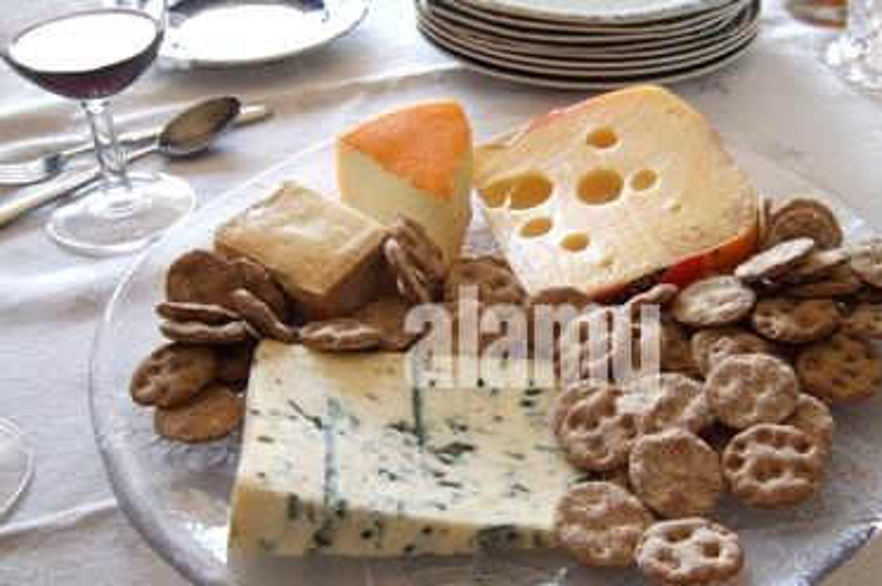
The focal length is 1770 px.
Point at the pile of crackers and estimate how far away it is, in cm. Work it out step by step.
Location: (731, 395)
Edge pixels: (585, 561), (878, 239)
Apparent span = √((878 - 585)² + (561 - 239)²) = 435 px
True span ≈ 18.1 cm
Depth = focal length × true span / apparent span = 1770 × 18.1 / 435 = 73.6 cm
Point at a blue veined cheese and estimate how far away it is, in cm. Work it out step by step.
Location: (388, 461)
Edge pixels: (242, 450), (580, 478)
Apparent span = √((580 - 242)² + (478 - 450)²) = 339 px
True span ≈ 13.9 cm
Depth = focal length × true span / apparent span = 1770 × 13.9 / 339 = 72.6 cm
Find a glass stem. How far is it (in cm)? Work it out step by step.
Location: (107, 145)
Edge pixels: (95, 100), (119, 190)
Apparent span = √((119 - 95)² + (190 - 100)²) = 93 px
True span ≈ 4.8 cm
Depth = focal length × true span / apparent span = 1770 × 4.8 / 93 = 91.4 cm
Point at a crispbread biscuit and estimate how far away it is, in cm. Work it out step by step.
Location: (689, 551)
Edge pixels: (637, 551), (741, 554)
Apparent span = √((741 - 637)² + (554 - 551)²) = 104 px
True span ≈ 4.0 cm
Depth = focal length × true span / apparent span = 1770 × 4.0 / 104 = 68.1 cm
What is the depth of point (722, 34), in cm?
100.5
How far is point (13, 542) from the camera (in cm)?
72.9
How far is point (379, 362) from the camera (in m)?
0.770
